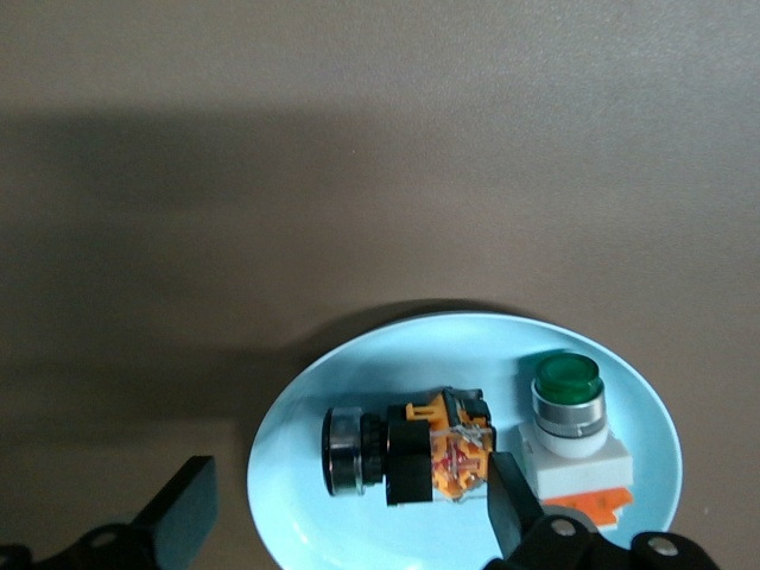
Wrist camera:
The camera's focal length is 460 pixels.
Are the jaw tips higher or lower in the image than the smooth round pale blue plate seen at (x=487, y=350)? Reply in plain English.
In the image, the jaw tips appear lower than the smooth round pale blue plate seen at (x=487, y=350).

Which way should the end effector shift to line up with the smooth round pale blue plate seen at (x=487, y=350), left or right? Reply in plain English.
From what I can see, right.

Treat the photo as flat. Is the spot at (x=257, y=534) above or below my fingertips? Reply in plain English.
The spot at (x=257, y=534) appears below the fingertips in the photo.

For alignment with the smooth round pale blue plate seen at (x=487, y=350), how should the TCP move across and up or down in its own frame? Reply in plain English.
It's 5.1 centimeters right and 3.6 centimeters up.

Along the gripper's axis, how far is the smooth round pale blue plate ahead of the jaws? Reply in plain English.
The smooth round pale blue plate: 2.2 centimeters.

